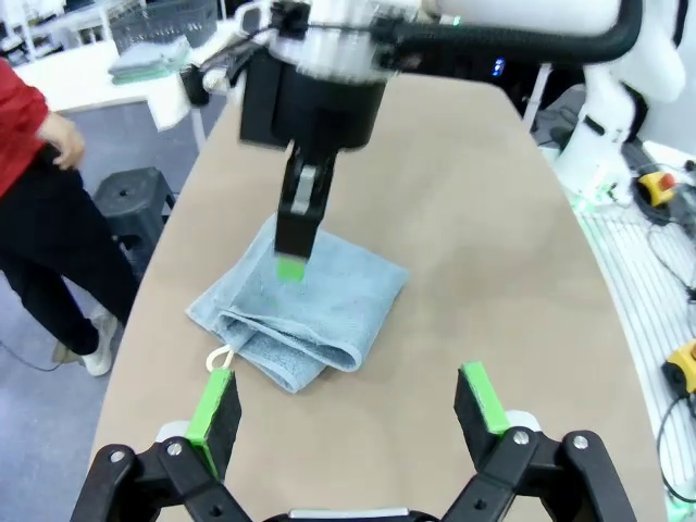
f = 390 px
Measured from the camera, the farther of point [351, 248] and the white loop tag located at [221, 357] is point [351, 248].
Of the white side table located at [87, 82] and point [334, 297], the lower depth value goes to point [334, 297].
The distance from the camera to point [204, 282] is 43.9 cm.
The range from the camera to point [122, 395] is 34.3 cm.
Measured from the camera, point [628, 465] is 30.3 cm away.
